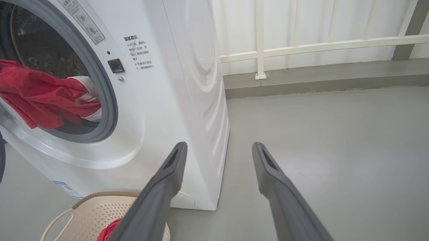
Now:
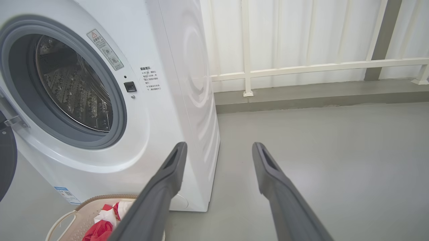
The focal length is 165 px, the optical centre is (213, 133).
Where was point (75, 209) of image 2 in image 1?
[72, 208]
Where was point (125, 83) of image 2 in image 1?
[109, 62]
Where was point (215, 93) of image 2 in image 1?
[224, 76]
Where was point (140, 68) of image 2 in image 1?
[125, 38]
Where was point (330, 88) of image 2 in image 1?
[353, 69]
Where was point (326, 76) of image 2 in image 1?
[349, 55]
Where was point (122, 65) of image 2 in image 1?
[102, 37]
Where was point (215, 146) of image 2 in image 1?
[224, 136]
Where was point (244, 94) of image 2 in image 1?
[255, 77]
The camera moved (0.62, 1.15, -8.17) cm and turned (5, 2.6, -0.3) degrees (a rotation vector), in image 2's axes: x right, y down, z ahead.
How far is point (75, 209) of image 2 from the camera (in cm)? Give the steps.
Same point in image 1: (72, 208)
Lens distortion: small
Corrected for the turn = (72, 208) rotated by (-5, -2.6, 0.3) degrees = (51, 229)
Shift in x = 51 − 75 = -24 px
Pixels from centre = 51 − 213 = -162 px
Depth = (focal length × move right − pixels from centre × move ahead) / shift = (165 × 0.62 − (-162) × (-8.17)) / (-24) = (102.3 − 1323.54) / (-24) = -1221.24 / (-24) = 50.9 cm
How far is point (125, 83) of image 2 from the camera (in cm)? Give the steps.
Same point in image 1: (109, 62)
Lens distortion: small
Corrected for the turn = (109, 62) rotated by (-5, -2.6, 0.3) degrees = (102, 76)
Shift in x = 102 − 125 = -23 px
Pixels from centre = 102 − 213 = -111 px
Depth = (focal length × move right − pixels from centre × move ahead) / shift = (165 × 0.62 − (-111) × (-8.17)) / (-23) = (102.3 − 906.87) / (-23) = -804.57 / (-23) = 35.0 cm
